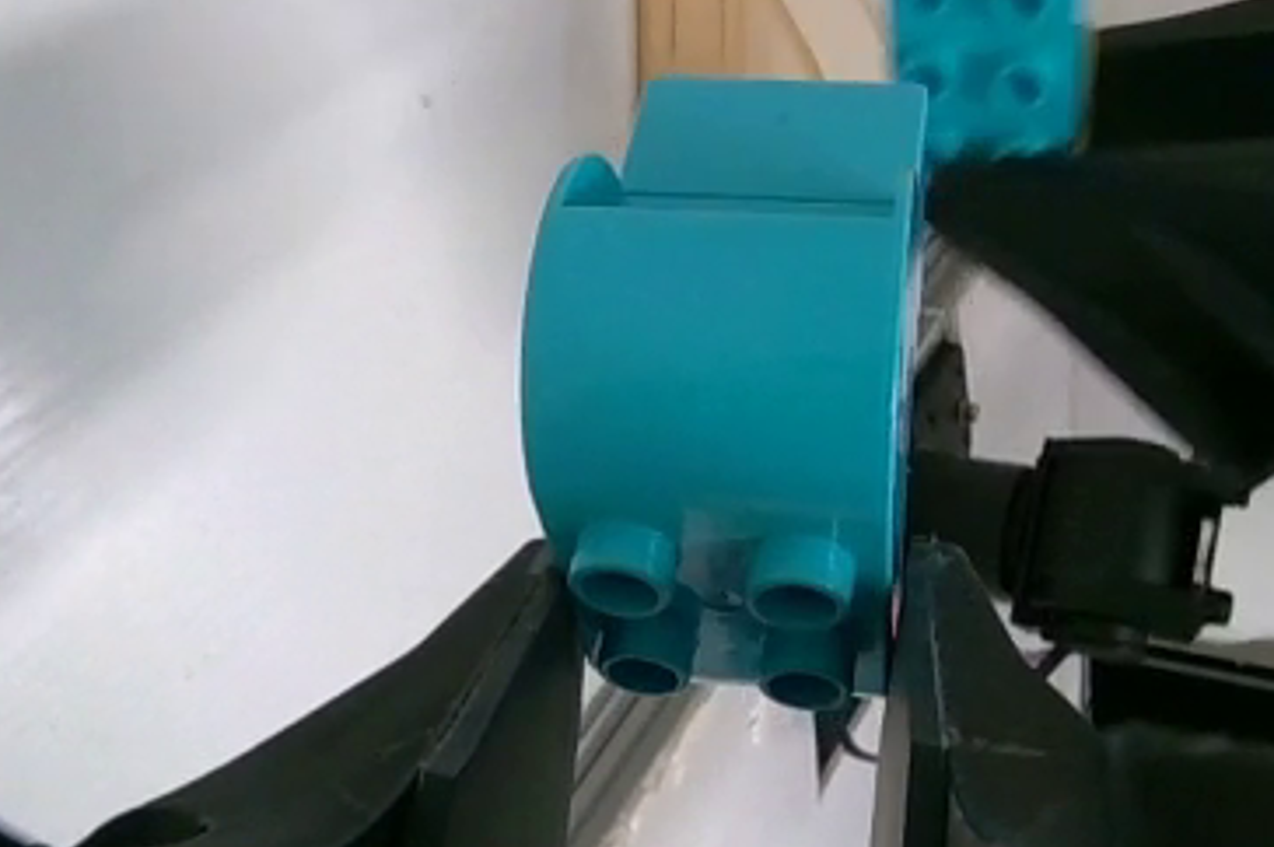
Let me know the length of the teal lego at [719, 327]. 5.8 cm
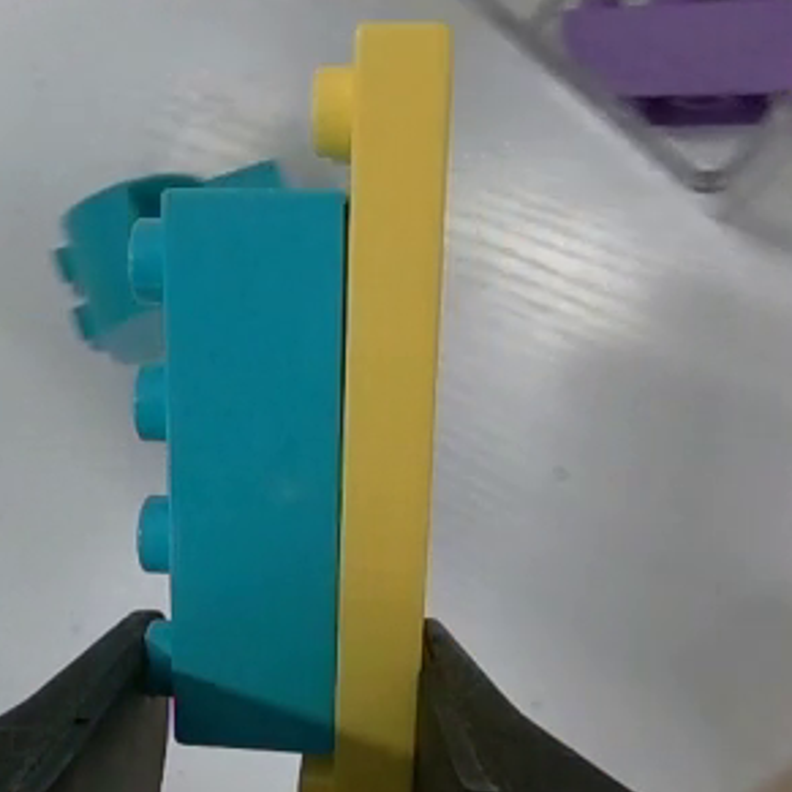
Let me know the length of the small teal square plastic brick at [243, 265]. 6.2 cm
